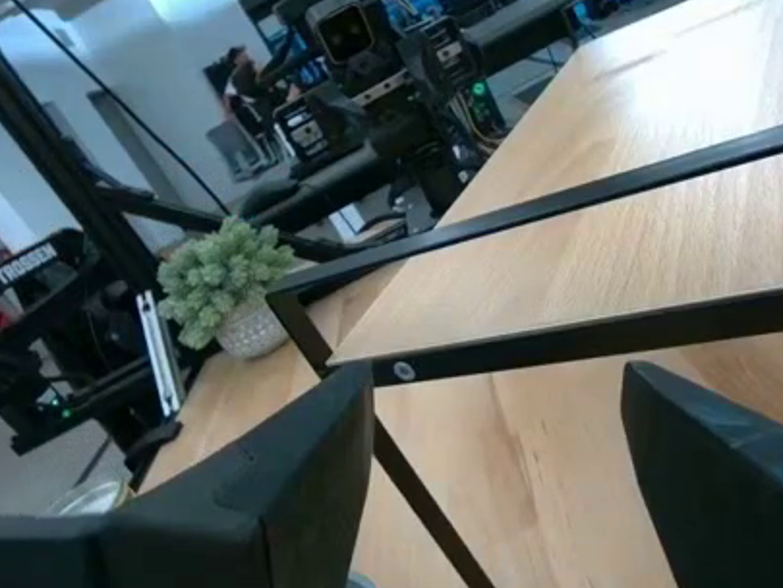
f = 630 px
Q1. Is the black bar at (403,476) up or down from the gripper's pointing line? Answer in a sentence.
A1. It's down.

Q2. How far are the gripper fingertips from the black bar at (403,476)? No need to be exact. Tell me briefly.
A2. Approximately 15 cm.

